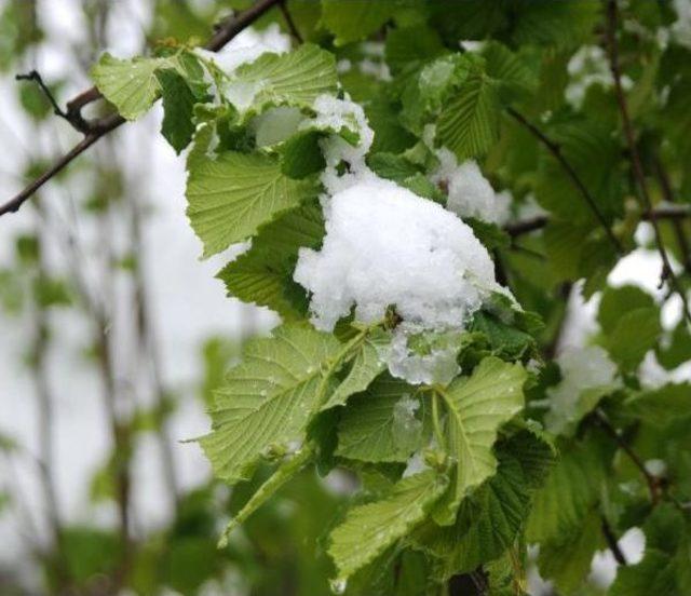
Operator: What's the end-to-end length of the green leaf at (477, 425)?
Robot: Approximately 6.2 cm.
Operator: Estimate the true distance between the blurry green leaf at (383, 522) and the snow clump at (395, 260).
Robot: I'd say 11.5 cm.
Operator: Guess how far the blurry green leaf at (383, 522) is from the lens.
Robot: It's roughly 62.3 cm from the lens.
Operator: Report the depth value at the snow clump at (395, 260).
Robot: 68.7 cm.
